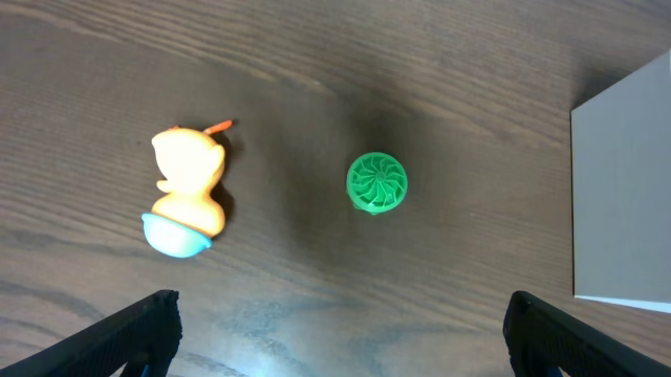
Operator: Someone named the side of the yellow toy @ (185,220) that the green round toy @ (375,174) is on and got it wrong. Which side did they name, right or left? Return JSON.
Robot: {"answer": "left"}
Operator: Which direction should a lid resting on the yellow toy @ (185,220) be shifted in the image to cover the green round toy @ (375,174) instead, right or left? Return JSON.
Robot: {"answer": "right"}
